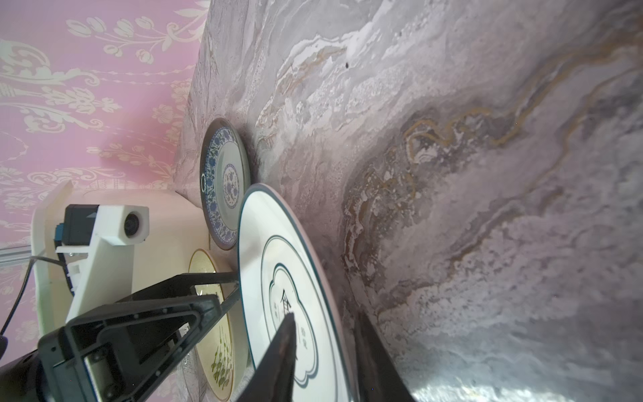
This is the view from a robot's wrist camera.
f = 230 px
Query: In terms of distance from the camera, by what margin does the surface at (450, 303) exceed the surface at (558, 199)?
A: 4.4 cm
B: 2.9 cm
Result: B
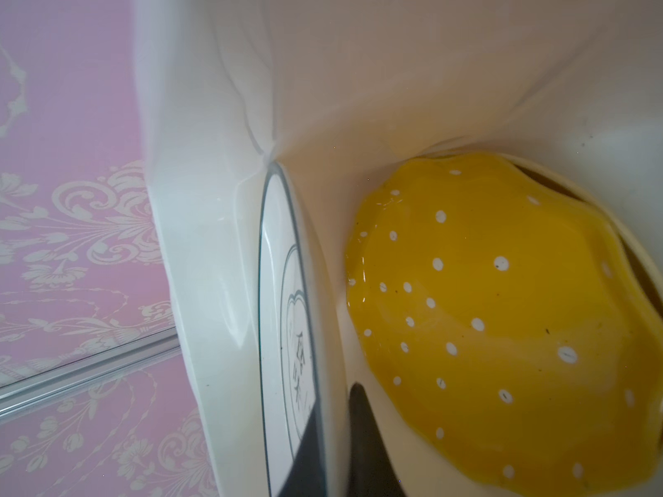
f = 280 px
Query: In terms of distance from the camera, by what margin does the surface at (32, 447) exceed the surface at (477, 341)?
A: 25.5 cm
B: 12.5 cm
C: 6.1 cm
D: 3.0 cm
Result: A
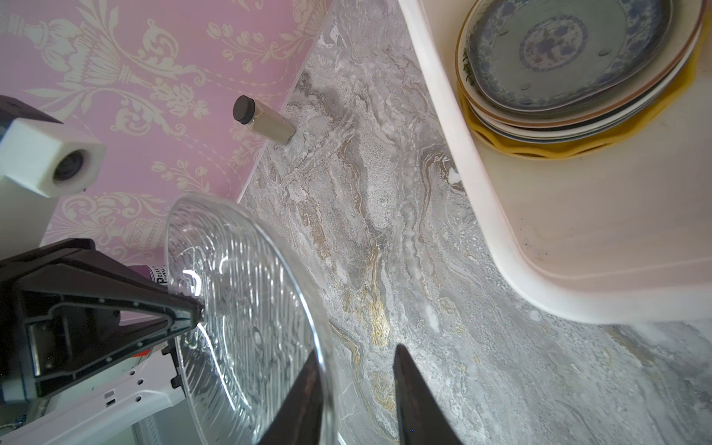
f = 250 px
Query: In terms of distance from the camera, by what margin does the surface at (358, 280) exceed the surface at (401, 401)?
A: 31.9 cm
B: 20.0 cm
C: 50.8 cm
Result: A
